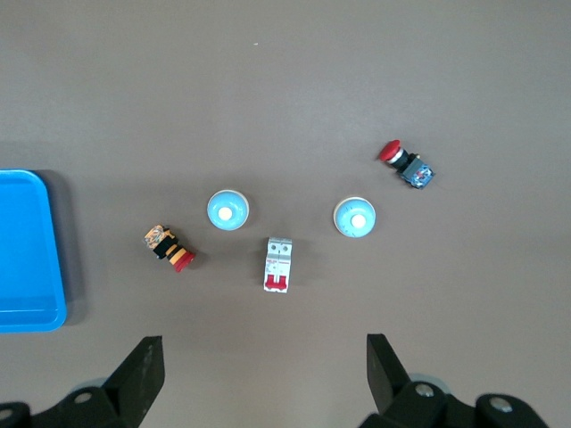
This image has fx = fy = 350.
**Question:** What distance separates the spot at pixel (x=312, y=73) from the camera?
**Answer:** 50.6cm

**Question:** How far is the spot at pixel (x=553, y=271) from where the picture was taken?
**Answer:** 56.2cm

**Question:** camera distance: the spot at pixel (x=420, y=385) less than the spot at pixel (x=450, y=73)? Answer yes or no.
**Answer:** yes

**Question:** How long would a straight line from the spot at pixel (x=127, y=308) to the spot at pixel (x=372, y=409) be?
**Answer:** 46.8cm

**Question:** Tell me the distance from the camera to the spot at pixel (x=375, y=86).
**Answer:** 50.8cm

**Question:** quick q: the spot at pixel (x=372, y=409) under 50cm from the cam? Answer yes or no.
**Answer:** no

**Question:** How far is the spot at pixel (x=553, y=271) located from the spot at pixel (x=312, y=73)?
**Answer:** 50.4cm

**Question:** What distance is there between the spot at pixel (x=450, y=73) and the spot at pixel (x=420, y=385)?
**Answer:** 51.5cm

